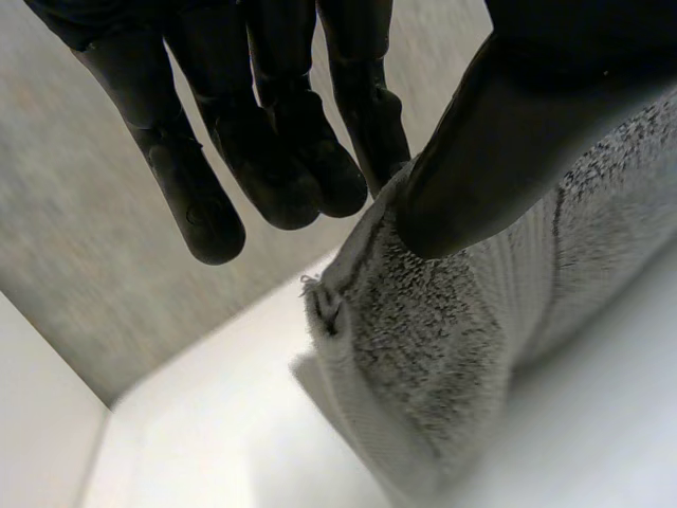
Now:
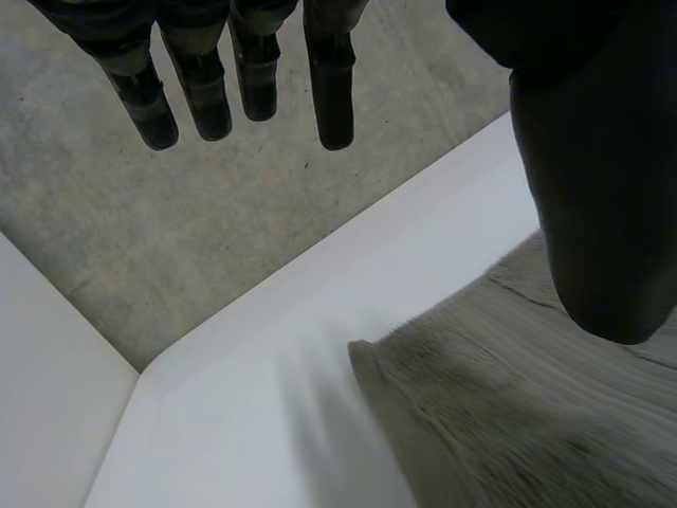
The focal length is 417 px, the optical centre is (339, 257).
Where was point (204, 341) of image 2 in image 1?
[175, 376]
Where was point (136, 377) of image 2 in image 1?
[106, 411]
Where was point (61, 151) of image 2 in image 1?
[52, 209]
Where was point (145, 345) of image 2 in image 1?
[115, 382]
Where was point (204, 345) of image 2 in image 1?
[176, 380]
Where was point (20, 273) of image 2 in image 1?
[7, 317]
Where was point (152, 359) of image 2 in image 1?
[121, 395]
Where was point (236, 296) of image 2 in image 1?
[202, 337]
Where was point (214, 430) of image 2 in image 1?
[196, 445]
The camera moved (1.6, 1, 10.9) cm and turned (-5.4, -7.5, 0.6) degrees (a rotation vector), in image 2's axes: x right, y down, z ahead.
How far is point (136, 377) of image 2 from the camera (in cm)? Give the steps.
Match in image 1: (106, 411)
Lens distortion: small
Without the rotation = (106, 411) rotated by (5.4, 7.5, -0.6) degrees = (180, 362)
Parallax in x = 180 − 136 = 44 px
Pixels from centre = 180 − 339 = -159 px
Depth = (focal length × move right − pixels from centre × move ahead) ÷ parallax = (417 × 1.6 − (-159) × 10.9) ÷ 44 = (667.2 − (-1733.1)) ÷ 44 = 2400.3 ÷ 44 = 54.6 cm
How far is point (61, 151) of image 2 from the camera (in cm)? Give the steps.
Match in image 1: (52, 209)
Lens distortion: small
Without the rotation = (52, 209) rotated by (5.4, 7.5, -0.6) degrees = (122, 176)
Parallax in x = 122 − 61 = 61 px
Pixels from centre = 122 − 339 = -217 px
Depth = (focal length × move right − pixels from centre × move ahead) ÷ parallax = (417 × 1.6 − (-217) × 10.9) ÷ 61 = (667.2 − (-2365.3)) ÷ 61 = 3032.5 ÷ 61 = 49.7 cm
